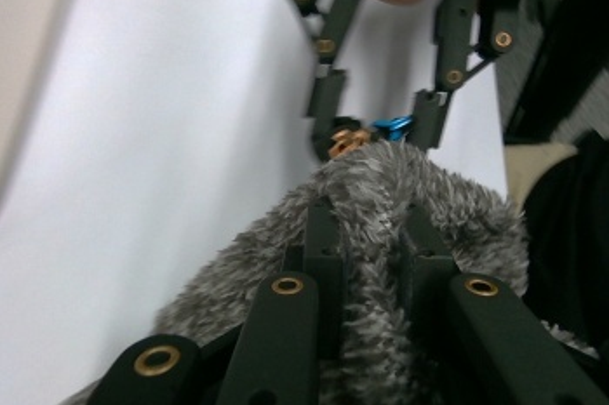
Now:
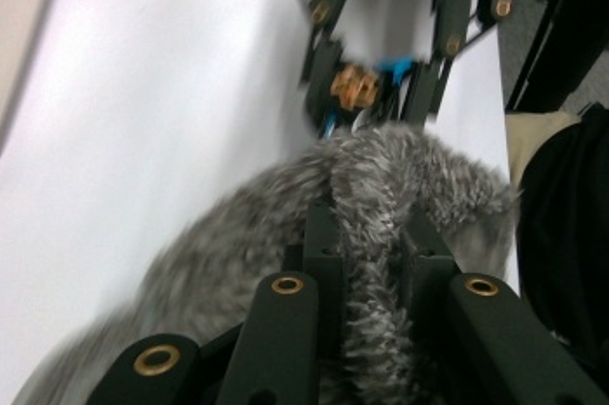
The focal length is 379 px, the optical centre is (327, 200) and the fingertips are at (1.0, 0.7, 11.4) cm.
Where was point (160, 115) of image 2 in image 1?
[161, 162]
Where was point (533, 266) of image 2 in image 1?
[537, 304]
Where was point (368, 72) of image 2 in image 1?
[365, 128]
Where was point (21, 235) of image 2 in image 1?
[22, 290]
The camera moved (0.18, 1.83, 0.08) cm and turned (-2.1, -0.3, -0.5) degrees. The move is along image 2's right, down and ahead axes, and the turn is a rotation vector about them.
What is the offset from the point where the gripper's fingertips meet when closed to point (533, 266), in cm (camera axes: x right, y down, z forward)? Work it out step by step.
Same point in image 1: (537, 304)
Lens distortion: small
Corrected for the turn = (537, 304) rotated by (2.1, 0.3, 0.5) degrees = (537, 291)
Disparity in y = 291 - 266 = 25 px
Pixels from centre = 291 - 200 = 91 px
Depth = (focal length * move down - pixels from centre * move ahead) / disparity = (379 * 1.83 - 91 * 0.08) / 25 = (693.57 - 7.28) / 25 = 686.29 / 25 = 27.5 cm
Right of the camera ≈ 15.1 cm
Down from the camera ≈ 4.9 cm
Offset = (right, down, depth) - fingertips = (15.1, 4.9, 27.5) - (1.0, 0.7, 11.4) = (14.1, 4.2, 16.1) cm
Between the fingers? no
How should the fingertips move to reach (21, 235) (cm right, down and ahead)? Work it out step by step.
Same point in image 1: (22, 290)
Lens distortion: small
Corrected for the turn = (22, 290) rotated by (2.1, 0.3, 0.5) degrees = (27, 272)
Disparity in y = 272 - 235 = 37 px
Pixels from centre = 272 - 200 = 72 px
Depth = (focal length * move down - pixels from centre * move ahead) / disparity = (379 * 1.83 - 72 * 0.08) / 37 = (693.57 - 5.76) / 37 = 687.81 / 37 = 18.6 cm
Right of the camera ≈ -15.2 cm
Down from the camera ≈ 1.8 cm
Offset = (right, down, depth) - fingertips = (-15.2, 1.8, 18.6) - (1.0, 0.7, 11.4) = (-16.2, 1.1, 7.2) cm
Between the fingers? no
